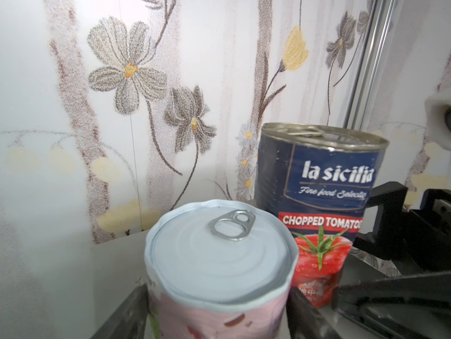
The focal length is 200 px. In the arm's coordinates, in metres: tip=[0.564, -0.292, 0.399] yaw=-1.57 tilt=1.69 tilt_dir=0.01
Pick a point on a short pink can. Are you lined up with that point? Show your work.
Short pink can: pixel (215, 281)
Where the gripper would land, going straight down: (215, 294)
Offset right in the image ≈ -0.001 m
Offset up in the image ≈ -0.011 m (as if seen from straight overhead; perspective puts the point's pixel above the landing spot)
Image right, in the arm's axes = (cos(yaw), sin(yaw)) = (cos(-1.57), sin(-1.57)) = (0.001, -1.000)
Image up, in the arm's axes = (-sin(yaw), cos(yaw)) = (1.000, 0.001)
Move = offset right * image right + offset up * image up = -0.001 * (0.001, -1.000) + (-0.011) * (1.000, 0.001) = (-0.011, 0.001) m
New position = tip + move = (0.564, -0.292) + (-0.011, 0.001) = (0.553, -0.291) m
Length of the move = sqrt((-0.011)^2 + 0.001^2) = 0.011 m
Lined up (within 0.02 m)? 0.011 < 0.02, so yes
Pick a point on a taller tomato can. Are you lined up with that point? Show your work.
Taller tomato can: pixel (319, 187)
Where the gripper would land, going straight down: (215, 294)
Offset right in the image ≈ 0.054 m
Offset up in the image ≈ 0.029 m
Image right, in the arm's axes = (cos(yaw), sin(yaw)) = (cos(-1.57), sin(-1.57)) = (0.001, -1.000)
Image up, in the arm's axes = (-sin(yaw), cos(yaw)) = (1.000, 0.001)
Move = offset right * image right + offset up * image up = 0.054 * (0.001, -1.000) + 0.029 * (1.000, 0.001) = (0.029, -0.054) m
New position = tip + move = (0.564, -0.292) + (0.029, -0.054) = (0.593, -0.346) m
Length of the move = sqrt(0.029^2 + (-0.054)^2) = 0.061 m
Lined up (within 0.02 m)? 0.061 >= 0.02, so no
